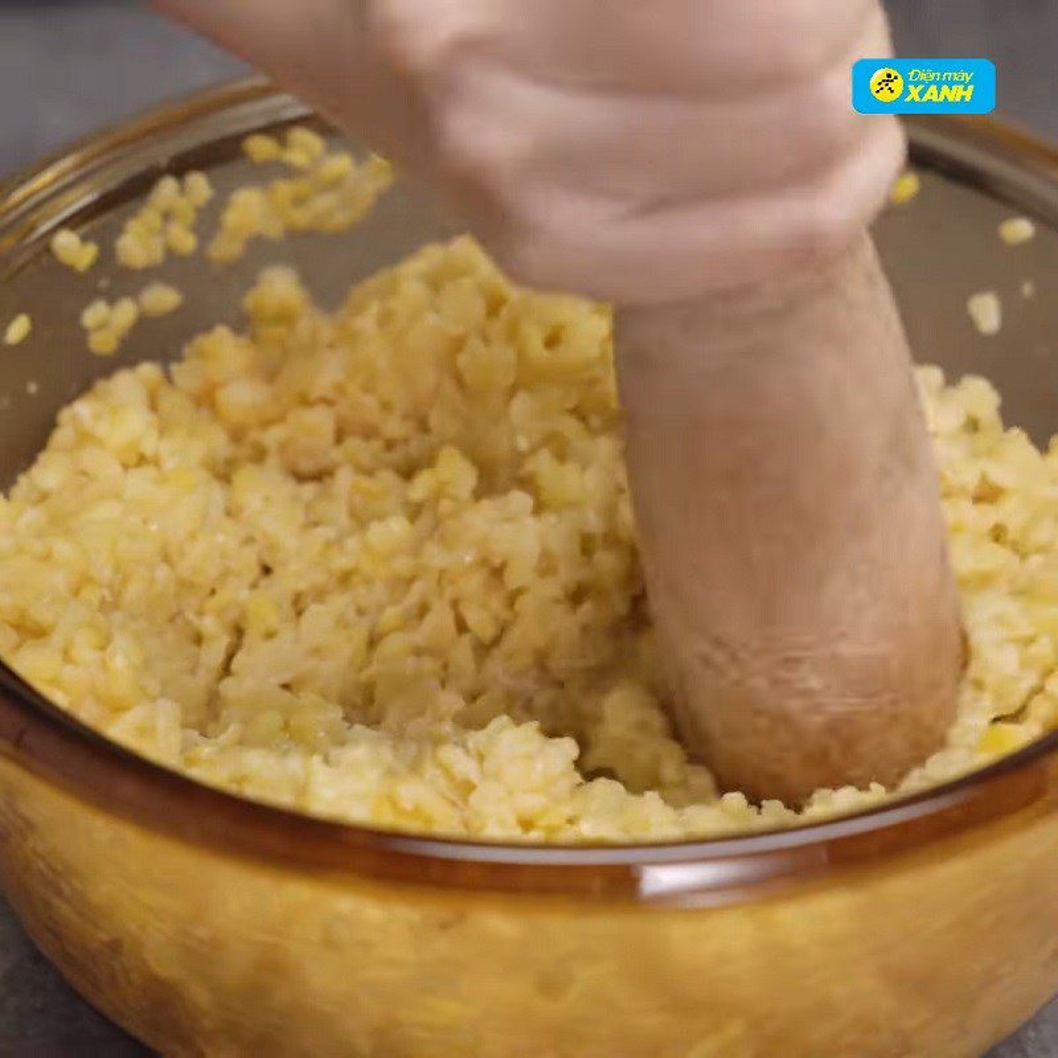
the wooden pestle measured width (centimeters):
5.0
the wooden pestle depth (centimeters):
44.2
